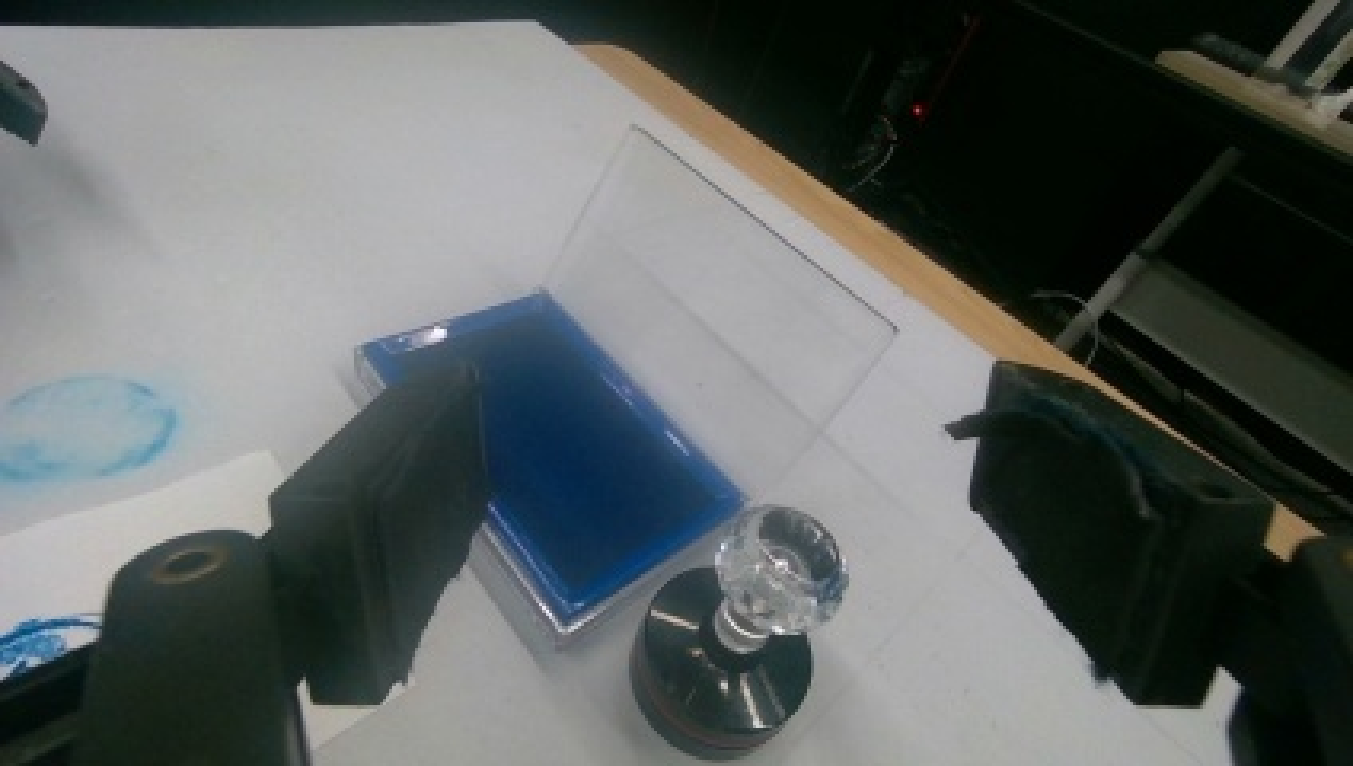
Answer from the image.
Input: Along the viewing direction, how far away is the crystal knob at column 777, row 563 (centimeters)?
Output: Seen from the camera, the crystal knob at column 777, row 563 lies at a depth of 17.1 centimeters.
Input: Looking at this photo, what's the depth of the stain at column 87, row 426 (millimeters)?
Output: Measured from the camera, the stain at column 87, row 426 is 224 millimeters away.
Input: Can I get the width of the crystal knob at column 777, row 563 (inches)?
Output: A gripper closing on the crystal knob at column 777, row 563 needs an opening of about 1.3 inches.
